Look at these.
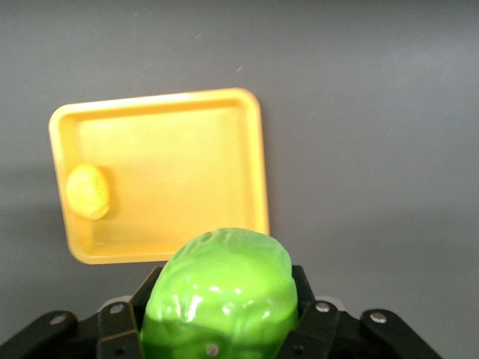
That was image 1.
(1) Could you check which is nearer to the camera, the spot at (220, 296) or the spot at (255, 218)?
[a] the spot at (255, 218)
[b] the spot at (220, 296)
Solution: b
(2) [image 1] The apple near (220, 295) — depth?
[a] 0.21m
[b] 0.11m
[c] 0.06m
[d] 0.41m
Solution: b
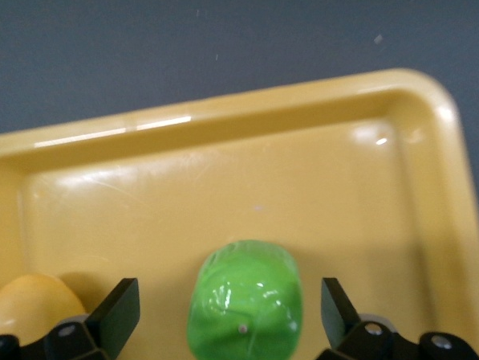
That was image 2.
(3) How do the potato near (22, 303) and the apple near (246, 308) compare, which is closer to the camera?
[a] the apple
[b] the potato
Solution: a
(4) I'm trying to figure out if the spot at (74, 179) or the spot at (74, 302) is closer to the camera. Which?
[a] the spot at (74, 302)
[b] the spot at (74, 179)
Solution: a
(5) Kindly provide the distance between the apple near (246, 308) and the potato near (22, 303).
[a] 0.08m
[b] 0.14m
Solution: b
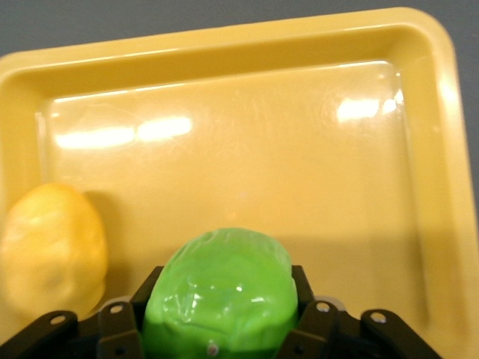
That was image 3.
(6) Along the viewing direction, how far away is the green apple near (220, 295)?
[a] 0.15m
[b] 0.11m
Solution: b
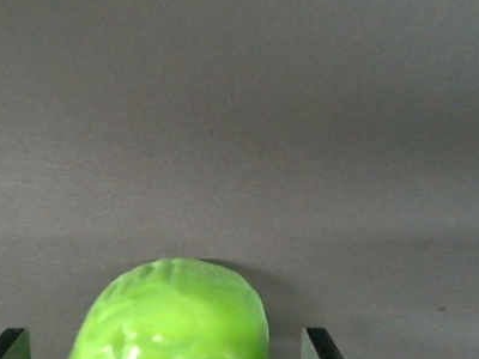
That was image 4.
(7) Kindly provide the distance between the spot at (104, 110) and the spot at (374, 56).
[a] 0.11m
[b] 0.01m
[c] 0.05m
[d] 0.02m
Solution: a
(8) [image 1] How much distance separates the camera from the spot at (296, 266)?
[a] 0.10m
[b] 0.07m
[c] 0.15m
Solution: c
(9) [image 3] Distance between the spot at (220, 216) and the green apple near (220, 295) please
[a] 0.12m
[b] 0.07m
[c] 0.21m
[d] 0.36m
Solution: a
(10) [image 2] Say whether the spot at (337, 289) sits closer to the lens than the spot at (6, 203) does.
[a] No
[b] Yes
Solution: b
